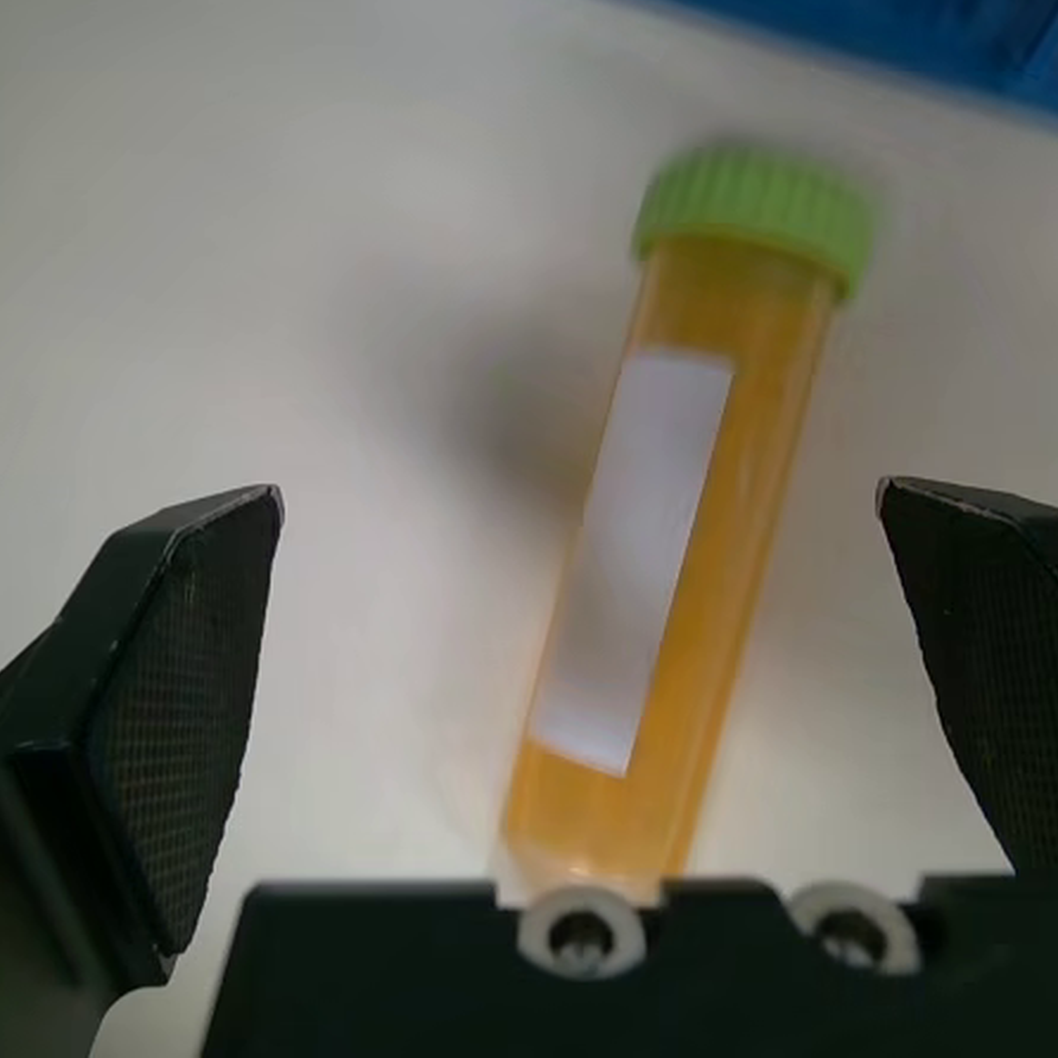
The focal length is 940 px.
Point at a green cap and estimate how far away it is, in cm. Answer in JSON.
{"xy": [779, 202], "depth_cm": 13.6}
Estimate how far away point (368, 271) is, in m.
0.174
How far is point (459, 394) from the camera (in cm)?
16.9
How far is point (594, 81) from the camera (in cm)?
17.0
